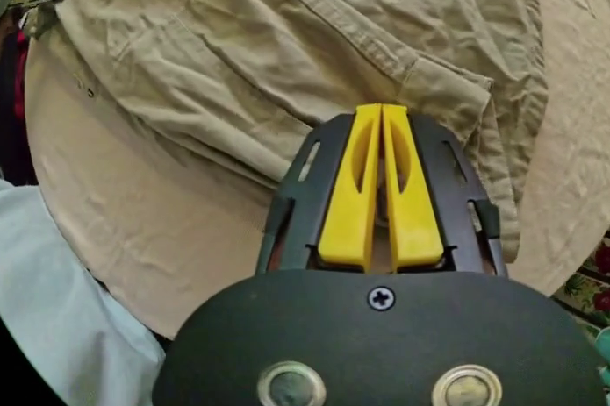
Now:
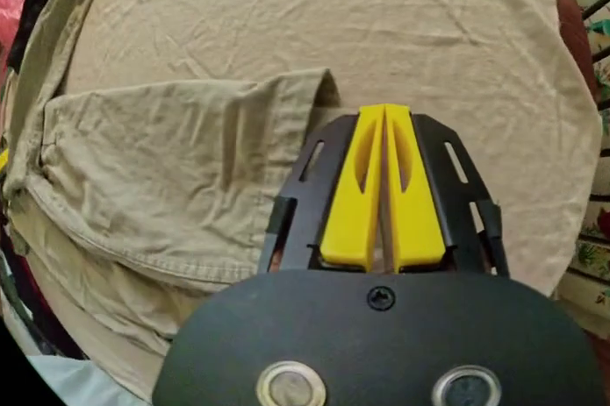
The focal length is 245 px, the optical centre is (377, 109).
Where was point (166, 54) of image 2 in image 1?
out of view
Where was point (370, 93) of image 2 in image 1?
[540, 4]
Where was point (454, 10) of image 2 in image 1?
out of view
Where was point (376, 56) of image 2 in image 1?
out of view
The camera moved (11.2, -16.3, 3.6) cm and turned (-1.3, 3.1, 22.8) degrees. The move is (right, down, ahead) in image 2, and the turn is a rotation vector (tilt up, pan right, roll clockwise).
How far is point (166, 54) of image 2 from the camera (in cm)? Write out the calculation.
Same point in image 1: out of view, so can't triangulate
Depth: about 17.7 cm
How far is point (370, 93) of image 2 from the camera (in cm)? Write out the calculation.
Same point in image 1: (540, 4)
Lens distortion: too large to triangulate
Depth: about 18.5 cm
